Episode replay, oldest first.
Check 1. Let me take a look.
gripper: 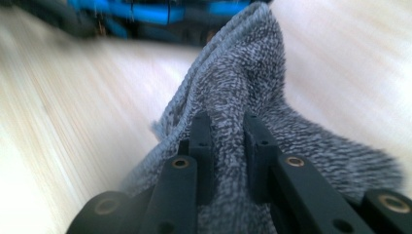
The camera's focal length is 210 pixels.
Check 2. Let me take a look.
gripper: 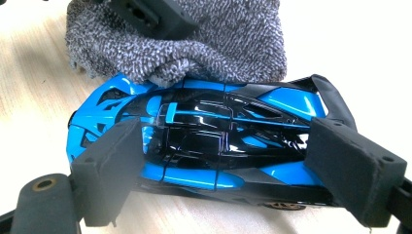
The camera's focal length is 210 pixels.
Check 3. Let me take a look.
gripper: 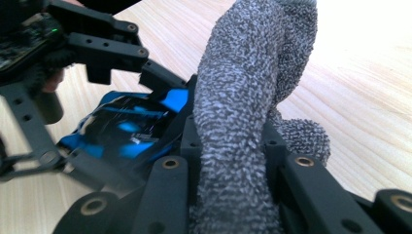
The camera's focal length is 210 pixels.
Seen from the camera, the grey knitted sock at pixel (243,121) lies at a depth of 7.4 centimeters.
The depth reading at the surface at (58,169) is 10.7 centimeters.
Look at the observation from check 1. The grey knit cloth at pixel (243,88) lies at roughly 9.0 centimeters from the camera.
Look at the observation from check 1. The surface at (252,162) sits 6.8 centimeters from the camera.
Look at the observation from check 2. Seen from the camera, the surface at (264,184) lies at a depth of 9.2 centimeters.
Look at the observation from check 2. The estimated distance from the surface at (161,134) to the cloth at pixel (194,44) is 5.2 centimeters.
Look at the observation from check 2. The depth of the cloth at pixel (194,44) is 11.3 centimeters.
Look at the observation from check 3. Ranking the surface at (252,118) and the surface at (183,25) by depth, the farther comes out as the surface at (183,25).
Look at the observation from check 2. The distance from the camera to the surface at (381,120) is 14.1 centimeters.
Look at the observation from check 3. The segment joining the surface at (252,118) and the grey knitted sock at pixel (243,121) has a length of 0.5 centimeters.
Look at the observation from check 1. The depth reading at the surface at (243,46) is 10.1 centimeters.
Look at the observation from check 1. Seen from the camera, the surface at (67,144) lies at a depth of 13.4 centimeters.
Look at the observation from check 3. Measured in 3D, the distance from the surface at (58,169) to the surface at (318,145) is 12.8 centimeters.
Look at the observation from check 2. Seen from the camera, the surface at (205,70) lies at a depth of 12.1 centimeters.
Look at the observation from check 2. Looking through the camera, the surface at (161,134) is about 9.2 centimeters away.
